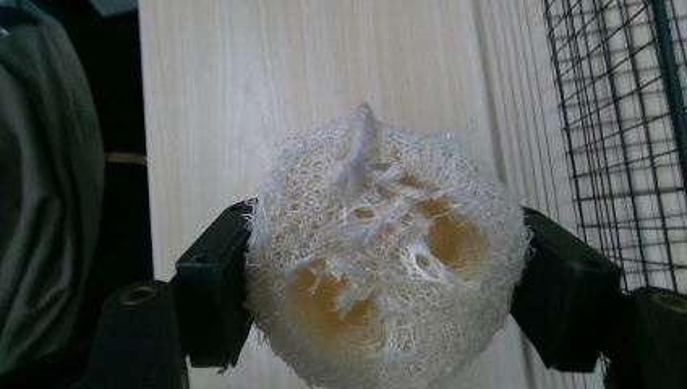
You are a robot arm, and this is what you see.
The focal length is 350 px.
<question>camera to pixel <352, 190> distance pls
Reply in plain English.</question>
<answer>From the lens, pixel <352, 190> is about 0.060 metres away.</answer>
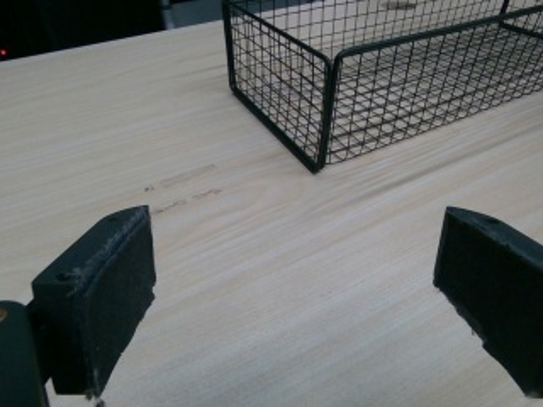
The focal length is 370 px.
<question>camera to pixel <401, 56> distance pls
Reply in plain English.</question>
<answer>From the lens, pixel <401, 56> is about 0.393 metres away.</answer>
